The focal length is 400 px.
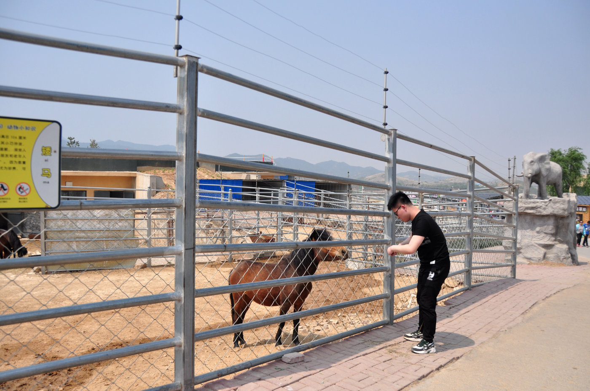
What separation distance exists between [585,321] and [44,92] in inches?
229

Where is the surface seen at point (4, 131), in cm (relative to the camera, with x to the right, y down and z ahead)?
(-134, -30, 184)

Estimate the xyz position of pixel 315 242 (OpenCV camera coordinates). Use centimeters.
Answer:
(17, 39, 331)

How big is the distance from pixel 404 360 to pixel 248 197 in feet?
63.6

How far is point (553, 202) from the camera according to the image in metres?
12.4

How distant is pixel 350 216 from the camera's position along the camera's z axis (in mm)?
11656

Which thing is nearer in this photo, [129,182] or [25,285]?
[25,285]

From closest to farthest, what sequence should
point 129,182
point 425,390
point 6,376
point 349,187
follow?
1. point 6,376
2. point 425,390
3. point 349,187
4. point 129,182

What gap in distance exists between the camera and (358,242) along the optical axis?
3.69 meters

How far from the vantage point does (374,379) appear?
2893 mm

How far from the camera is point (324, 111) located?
3.56 metres

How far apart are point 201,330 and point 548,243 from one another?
11.6 m

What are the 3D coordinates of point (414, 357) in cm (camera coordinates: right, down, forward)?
(101, 138, 341)

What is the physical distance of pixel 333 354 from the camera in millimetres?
3363

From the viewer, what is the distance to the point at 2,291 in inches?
308

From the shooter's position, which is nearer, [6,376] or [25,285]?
[6,376]

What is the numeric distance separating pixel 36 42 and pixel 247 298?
138 inches

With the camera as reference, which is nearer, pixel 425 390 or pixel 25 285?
pixel 425 390

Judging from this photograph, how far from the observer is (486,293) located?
6.18 meters

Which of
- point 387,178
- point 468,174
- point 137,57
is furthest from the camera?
point 468,174

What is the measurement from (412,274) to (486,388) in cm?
698

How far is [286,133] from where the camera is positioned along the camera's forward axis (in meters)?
3.14

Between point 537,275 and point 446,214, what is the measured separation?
5962 mm
